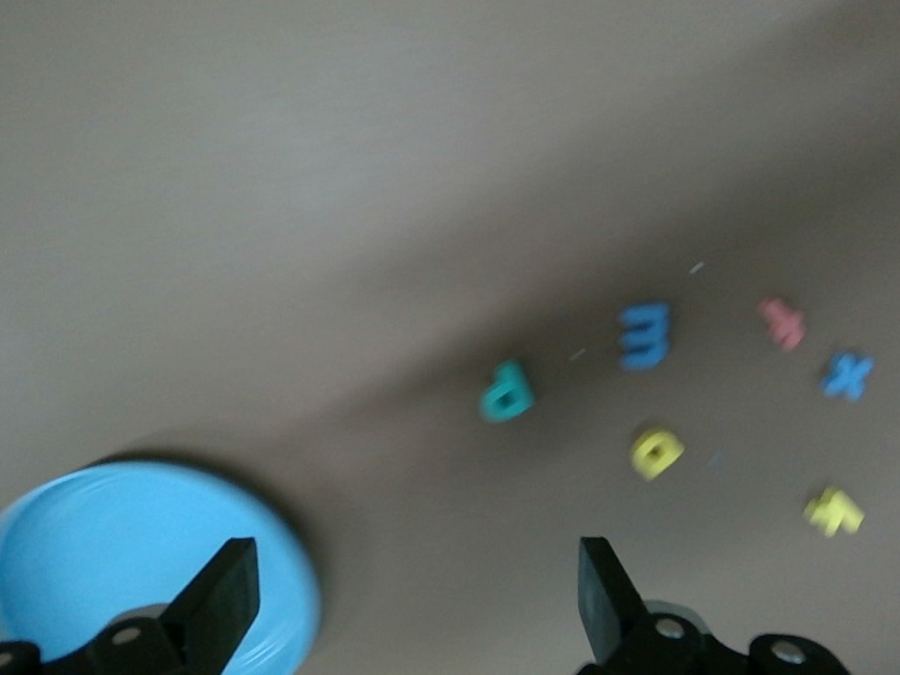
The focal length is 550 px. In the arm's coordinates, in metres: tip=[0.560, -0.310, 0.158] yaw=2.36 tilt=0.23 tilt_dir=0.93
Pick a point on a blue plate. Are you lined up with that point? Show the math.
Blue plate: pixel (128, 549)
Where the gripper would land: (427, 357)
Error right in the picture ~ -0.198 m
Error up in the picture ~ -0.122 m
Picture right, in the arm's axes = (cos(yaw), sin(yaw)) = (cos(2.36), sin(2.36)) = (-0.710, 0.704)
Picture up, in the arm's axes = (-sin(yaw), cos(yaw)) = (-0.704, -0.710)
Move = error right * picture right + error up * picture up = -0.198 * (-0.710, 0.704) + (-0.122) * (-0.704, -0.710) = (0.226, -0.053) m
New position = tip + move = (0.560, -0.310) + (0.226, -0.053) = (0.786, -0.363) m
Distance to move = sqrt(0.226**2 + (-0.053)**2) = 0.232 m
Lined up (within 0.02 m)? 0.232 >= 0.02, so no
